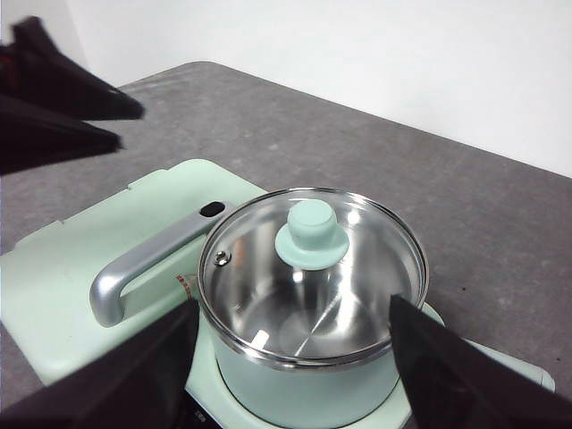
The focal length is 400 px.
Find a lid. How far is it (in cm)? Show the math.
Location: (340, 243)
Opposite edges: (198, 283), (426, 272)
Size in the image = sqrt((426 - 198)^2 + (283 - 272)^2) = 228 px
Real size ≈ 15.2 cm
Distance from the camera = focal length * real size / size in the image = 400 * 15.2 / 228 = 26.7 cm
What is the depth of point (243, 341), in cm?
23.4
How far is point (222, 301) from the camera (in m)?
0.288
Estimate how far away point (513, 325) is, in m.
0.401
